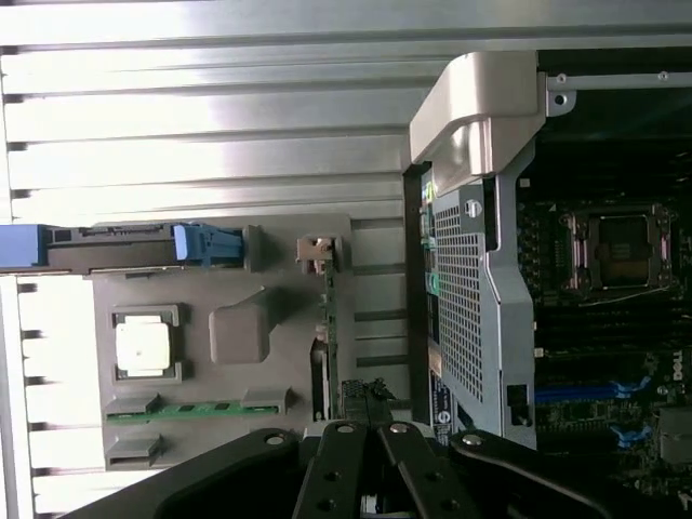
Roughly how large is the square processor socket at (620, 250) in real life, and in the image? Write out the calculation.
True size ≈ 8.4 cm
Edge pixels: (572, 253), (669, 247)
Apparent size = sqrt((669 - 572)^2 + (253 - 247)^2) = 97 px
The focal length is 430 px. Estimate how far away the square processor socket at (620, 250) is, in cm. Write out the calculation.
Distance from the camera = focal length * true size / apparent size = 430 * 8.4 / 97 = 37.2 cm
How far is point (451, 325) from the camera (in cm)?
28.6
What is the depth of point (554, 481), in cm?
8.4
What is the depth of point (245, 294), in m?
0.358
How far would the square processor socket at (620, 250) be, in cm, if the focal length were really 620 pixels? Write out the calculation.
Distance from the camera = focal length * true size / apparent size = 620 * 8.4 / 97 = 53.7 cm
